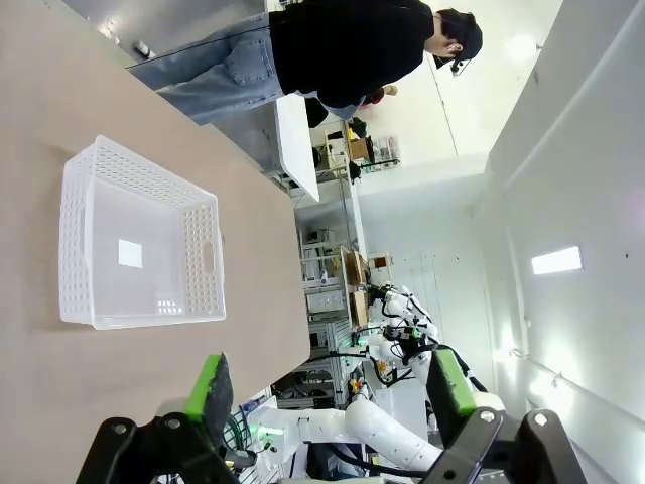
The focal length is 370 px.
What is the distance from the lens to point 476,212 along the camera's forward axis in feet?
15.370

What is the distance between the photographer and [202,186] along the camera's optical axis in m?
0.709

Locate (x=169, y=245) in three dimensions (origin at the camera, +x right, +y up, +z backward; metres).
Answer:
(-0.254, 0.003, -0.576)

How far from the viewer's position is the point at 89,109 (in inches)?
16.09

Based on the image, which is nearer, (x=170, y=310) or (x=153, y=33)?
(x=170, y=310)

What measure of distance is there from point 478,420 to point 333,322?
8.931 ft

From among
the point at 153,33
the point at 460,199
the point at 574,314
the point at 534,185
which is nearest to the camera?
the point at 153,33

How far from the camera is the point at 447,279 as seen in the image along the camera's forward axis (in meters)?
4.798

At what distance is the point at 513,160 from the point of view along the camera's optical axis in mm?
3328

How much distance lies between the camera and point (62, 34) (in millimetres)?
345

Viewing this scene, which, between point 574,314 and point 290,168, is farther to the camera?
point 574,314

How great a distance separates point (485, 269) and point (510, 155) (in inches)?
70.82

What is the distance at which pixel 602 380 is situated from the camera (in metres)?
2.013

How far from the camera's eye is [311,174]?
176.7 centimetres

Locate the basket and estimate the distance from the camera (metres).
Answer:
(142, 243), 0.506 metres

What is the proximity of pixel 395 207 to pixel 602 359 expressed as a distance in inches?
130.12

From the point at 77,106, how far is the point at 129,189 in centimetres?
14.8

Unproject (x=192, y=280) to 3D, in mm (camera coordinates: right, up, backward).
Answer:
(-219, -57, -595)
